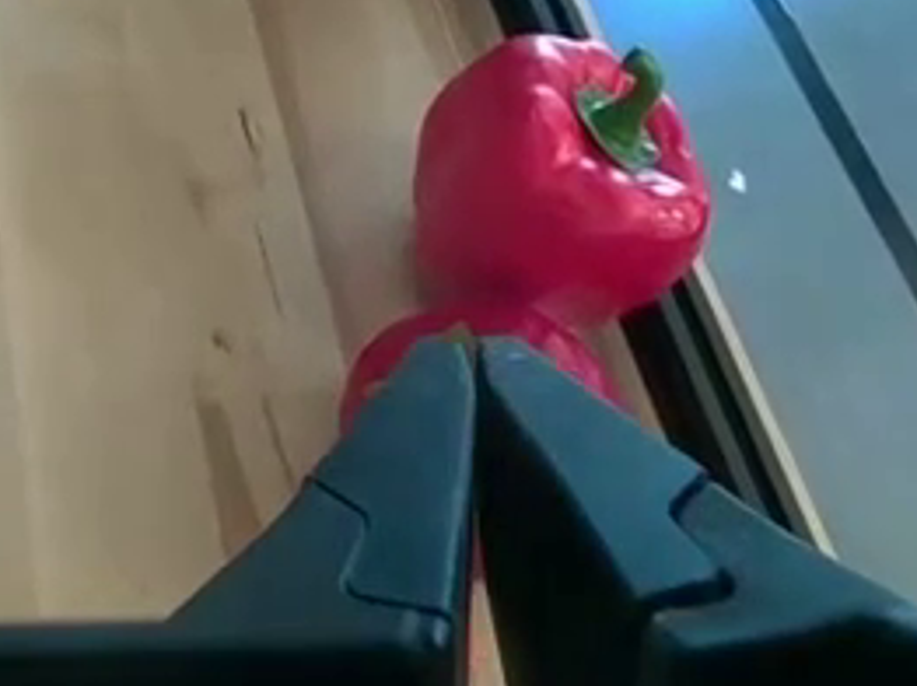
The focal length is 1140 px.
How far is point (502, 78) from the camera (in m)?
0.296
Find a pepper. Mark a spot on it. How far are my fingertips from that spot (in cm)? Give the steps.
Where the fingertips would meet: pixel (494, 387), depth: about 10.9 cm
Pepper: pixel (558, 176), depth: about 28.0 cm
Forward = object depth - fingertip depth = 28.0 - 10.9 = 17.1 cm
Right of the fingertips: about 3.2 cm
Down from the fingertips: about -2.3 cm
Distance = sqrt(forward^2 + right^2 + down^2) = sqrt(17.1^2 + 3.2^2 + (-2.3)^2) = 17.5 cm
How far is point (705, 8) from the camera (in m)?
1.991
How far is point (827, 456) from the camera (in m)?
1.503
